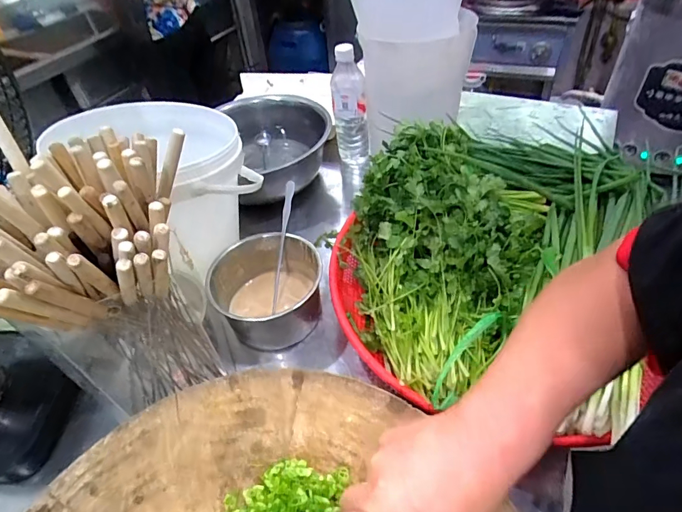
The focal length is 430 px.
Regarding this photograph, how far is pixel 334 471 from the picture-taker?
1.222 ft

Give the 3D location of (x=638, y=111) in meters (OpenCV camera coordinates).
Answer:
(0.972, -0.472, 1.393)

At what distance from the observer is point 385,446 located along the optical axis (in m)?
0.274

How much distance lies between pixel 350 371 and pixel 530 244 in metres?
0.282

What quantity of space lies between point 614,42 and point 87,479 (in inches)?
75.79

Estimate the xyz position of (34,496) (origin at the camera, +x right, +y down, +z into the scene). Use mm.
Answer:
(-352, 276, 489)

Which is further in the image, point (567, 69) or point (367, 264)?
point (567, 69)

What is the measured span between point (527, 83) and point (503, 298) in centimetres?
131.4

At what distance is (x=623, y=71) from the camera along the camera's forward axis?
1409mm

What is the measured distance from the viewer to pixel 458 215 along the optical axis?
0.594 meters

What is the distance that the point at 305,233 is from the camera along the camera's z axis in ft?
2.481

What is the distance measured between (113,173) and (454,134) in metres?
0.468

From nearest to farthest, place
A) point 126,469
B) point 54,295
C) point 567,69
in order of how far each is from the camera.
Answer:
1. point 54,295
2. point 126,469
3. point 567,69

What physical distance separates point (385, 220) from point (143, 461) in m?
0.418

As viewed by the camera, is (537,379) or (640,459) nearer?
(640,459)

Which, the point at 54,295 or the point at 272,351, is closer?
the point at 54,295

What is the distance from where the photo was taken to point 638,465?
223mm

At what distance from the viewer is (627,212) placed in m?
0.517

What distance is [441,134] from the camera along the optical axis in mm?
622

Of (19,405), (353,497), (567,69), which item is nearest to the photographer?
(353,497)

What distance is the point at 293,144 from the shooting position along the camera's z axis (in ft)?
2.783

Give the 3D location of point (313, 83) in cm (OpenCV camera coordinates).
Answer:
(-6.5, -40.6, 100.1)

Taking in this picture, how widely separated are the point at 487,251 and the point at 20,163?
19.04 inches
